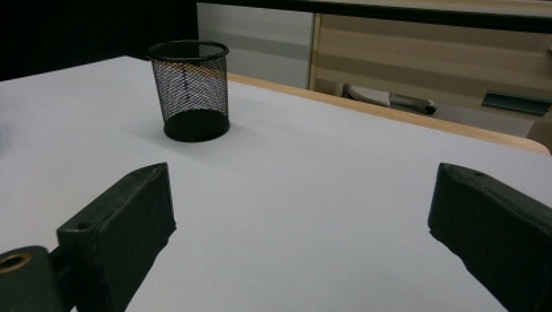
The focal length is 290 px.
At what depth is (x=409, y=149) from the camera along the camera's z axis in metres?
0.338

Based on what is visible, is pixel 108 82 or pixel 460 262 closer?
pixel 460 262

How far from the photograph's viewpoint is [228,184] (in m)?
0.271

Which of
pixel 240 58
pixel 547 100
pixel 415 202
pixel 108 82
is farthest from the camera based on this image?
pixel 240 58

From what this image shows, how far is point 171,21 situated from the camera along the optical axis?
1292 mm

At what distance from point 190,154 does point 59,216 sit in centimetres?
12.8

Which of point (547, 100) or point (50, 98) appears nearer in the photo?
point (50, 98)

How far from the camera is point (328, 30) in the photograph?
4.645ft

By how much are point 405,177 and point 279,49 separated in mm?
1403

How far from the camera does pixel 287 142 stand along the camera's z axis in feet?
1.128

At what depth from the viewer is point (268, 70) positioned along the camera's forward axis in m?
1.652

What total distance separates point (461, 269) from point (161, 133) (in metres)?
0.329

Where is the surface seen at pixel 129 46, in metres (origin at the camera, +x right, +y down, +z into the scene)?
(-0.578, -0.433, 1.125)

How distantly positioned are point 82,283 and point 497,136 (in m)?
0.511

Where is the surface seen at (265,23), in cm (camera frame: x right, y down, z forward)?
(-5.6, -71.2, 152.7)

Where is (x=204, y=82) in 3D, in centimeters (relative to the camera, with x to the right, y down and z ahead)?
(-7.6, -7.9, 30.7)

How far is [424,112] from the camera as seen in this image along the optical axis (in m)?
1.943

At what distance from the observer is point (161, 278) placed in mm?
185

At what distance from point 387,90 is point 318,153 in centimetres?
124.0

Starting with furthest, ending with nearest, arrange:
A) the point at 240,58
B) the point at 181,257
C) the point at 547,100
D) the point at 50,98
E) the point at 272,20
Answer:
the point at 240,58
the point at 272,20
the point at 547,100
the point at 50,98
the point at 181,257

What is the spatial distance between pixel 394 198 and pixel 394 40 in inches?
48.88

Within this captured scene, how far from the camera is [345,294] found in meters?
0.180

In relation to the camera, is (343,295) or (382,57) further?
(382,57)
